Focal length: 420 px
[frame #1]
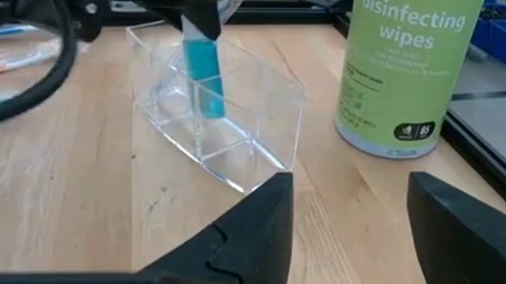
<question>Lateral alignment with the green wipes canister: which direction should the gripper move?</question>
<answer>right</answer>
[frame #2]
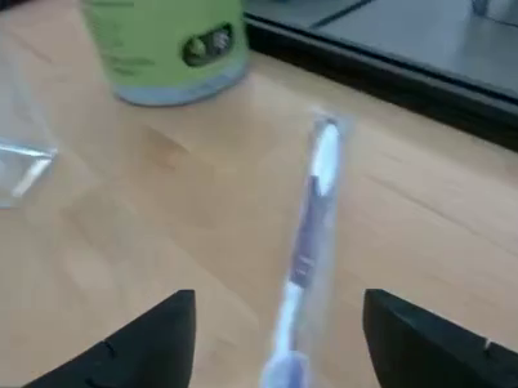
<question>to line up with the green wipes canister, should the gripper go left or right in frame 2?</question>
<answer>left</answer>
